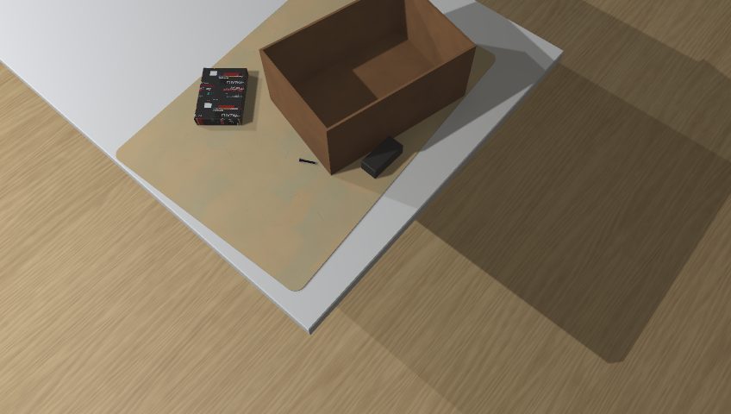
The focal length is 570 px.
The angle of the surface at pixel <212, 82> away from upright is 90°.
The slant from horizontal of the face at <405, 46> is 1°.
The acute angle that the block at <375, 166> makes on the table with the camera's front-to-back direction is 43°.
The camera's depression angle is 62°.
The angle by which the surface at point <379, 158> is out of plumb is 90°.
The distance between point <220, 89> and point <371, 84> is 10.8 inches.
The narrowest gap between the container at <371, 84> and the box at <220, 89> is 1.8 inches.
